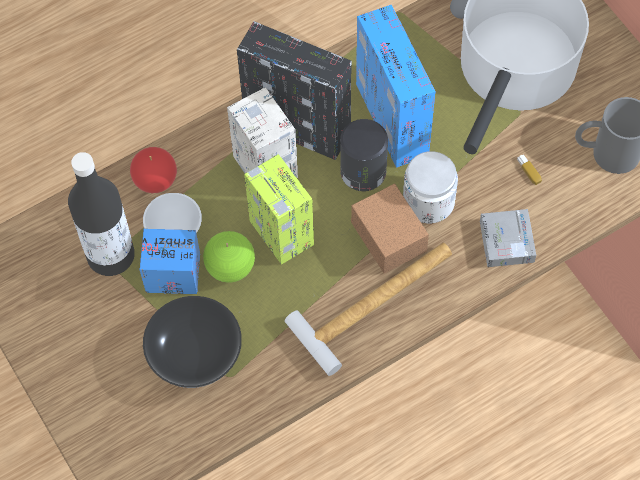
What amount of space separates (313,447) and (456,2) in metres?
1.075

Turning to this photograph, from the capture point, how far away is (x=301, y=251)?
2474 mm

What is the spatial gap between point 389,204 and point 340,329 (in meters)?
0.211

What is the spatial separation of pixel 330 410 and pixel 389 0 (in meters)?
1.043

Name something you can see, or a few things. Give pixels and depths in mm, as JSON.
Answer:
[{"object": "box", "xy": [261, 132], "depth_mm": 2393}]

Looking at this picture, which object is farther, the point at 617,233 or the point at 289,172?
the point at 617,233

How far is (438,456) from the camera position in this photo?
3.267 metres

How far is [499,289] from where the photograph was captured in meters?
2.447

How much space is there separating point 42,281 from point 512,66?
846mm

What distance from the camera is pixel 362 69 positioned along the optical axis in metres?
2.527

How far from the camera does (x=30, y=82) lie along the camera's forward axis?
144.79 inches

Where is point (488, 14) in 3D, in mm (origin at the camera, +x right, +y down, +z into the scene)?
(283, -379, 2650)

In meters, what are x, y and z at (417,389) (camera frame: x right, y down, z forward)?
(0.206, 0.316, 3.332)

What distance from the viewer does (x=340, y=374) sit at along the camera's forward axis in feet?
7.836

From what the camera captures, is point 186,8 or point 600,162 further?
point 186,8

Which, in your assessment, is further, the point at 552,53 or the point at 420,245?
the point at 552,53

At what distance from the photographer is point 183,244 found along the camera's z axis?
7.843ft

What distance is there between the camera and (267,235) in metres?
2.444
